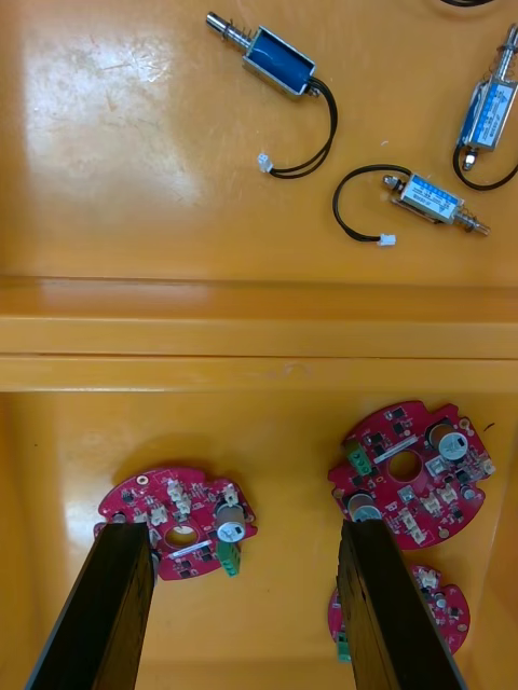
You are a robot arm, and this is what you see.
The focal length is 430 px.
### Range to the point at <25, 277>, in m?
Its depth is about 0.217 m.

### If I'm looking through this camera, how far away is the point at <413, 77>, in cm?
Maybe 20.1 cm.

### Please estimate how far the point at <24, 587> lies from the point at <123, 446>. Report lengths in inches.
About 4.4 in.

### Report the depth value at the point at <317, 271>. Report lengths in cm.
Roughly 22.4 cm from the viewpoint.

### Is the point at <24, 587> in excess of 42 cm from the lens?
Nope.

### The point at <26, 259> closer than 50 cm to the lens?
Yep.

